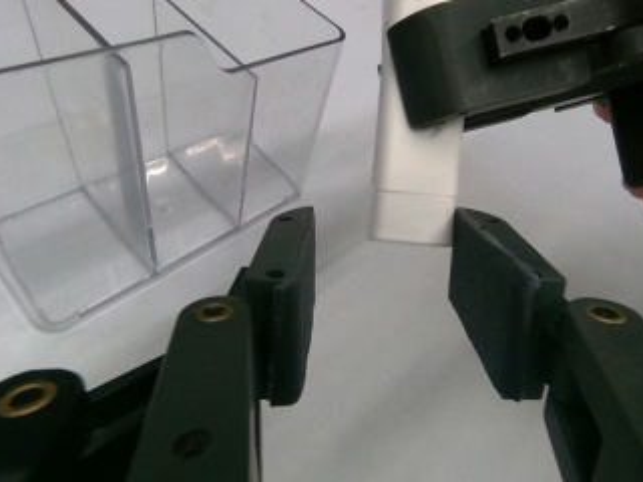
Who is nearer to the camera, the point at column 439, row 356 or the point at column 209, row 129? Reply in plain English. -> The point at column 209, row 129.
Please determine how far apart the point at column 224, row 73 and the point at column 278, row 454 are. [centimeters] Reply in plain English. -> 12.6 cm
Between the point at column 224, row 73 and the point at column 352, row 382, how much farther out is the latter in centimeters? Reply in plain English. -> Close to 4.4 cm.
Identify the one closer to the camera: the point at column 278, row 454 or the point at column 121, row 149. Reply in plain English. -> The point at column 121, row 149, by the look of it.
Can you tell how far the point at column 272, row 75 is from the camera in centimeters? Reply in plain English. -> It's about 14.4 cm away.
